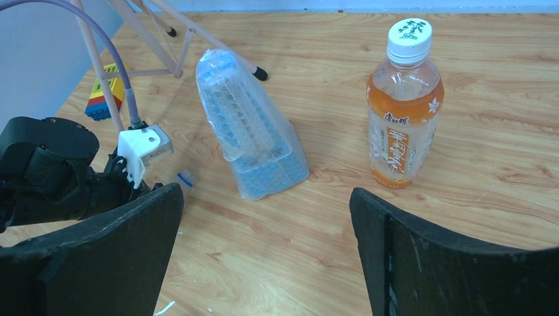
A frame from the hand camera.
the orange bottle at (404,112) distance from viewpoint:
24cm
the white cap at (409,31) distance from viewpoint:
20cm
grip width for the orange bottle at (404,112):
6cm
